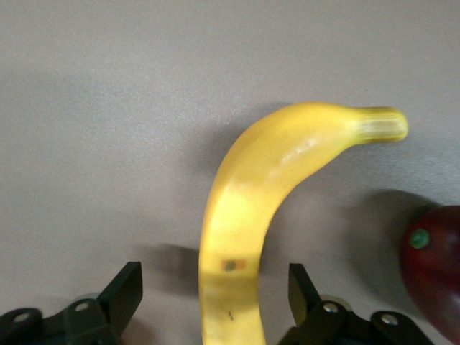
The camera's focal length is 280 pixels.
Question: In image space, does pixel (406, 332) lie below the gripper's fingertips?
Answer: yes

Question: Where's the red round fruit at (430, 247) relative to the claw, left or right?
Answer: right

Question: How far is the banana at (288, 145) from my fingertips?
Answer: around 0.091 metres

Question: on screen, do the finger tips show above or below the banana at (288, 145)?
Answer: below

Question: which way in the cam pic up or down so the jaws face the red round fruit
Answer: up

